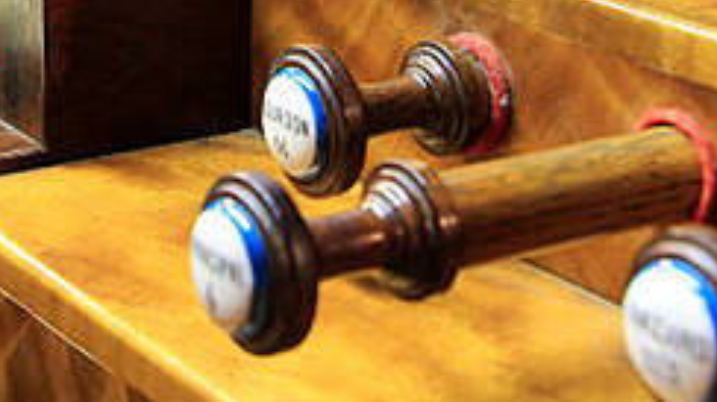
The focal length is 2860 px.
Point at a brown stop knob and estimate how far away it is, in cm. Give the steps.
Location: (433, 224)
Edge pixels: (192, 271), (709, 159)
Size in pixels = sqrt((709 - 192)^2 + (271 - 159)^2) = 529 px
Actual size ≈ 11.4 cm
Distance = focal length * actual size / size in pixels = 2860 * 11.4 / 529 = 61.6 cm
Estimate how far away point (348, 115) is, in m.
0.67
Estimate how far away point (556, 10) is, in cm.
69.5
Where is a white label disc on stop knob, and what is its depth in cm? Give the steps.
Location: (227, 262)
Edge pixels: (221, 201), (233, 330)
Size in pixels = sqrt((233 - 221)^2 + (330 - 201)^2) = 130 px
Actual size ≈ 2.8 cm
Distance = focal length * actual size / size in pixels = 2860 * 2.8 / 130 = 61.6 cm
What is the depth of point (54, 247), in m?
0.73
